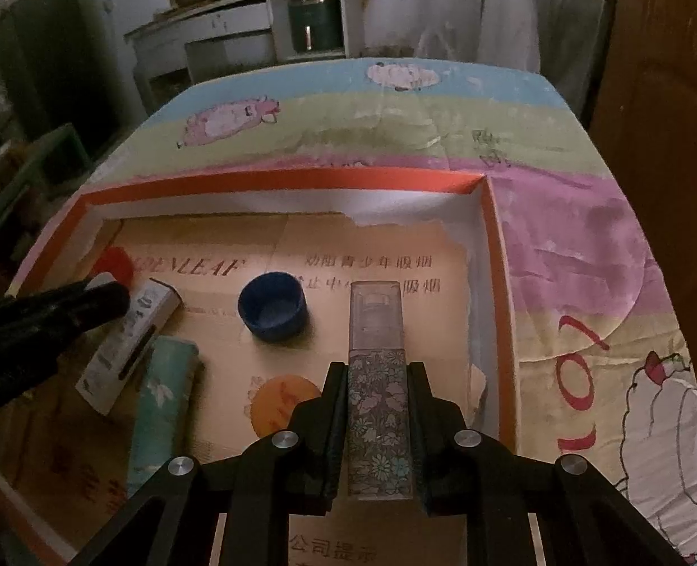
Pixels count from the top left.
Weighing the teal tube at (x=162, y=398) against the blue cap at (x=272, y=306) for camera distance, the nearer is the teal tube.
Between the white box at (x=128, y=342) and the floral spray bottle at (x=378, y=404), the nearer to the camera turns out to be the floral spray bottle.
Point (x=215, y=350) has a depth from the camera of 15.0 cm.
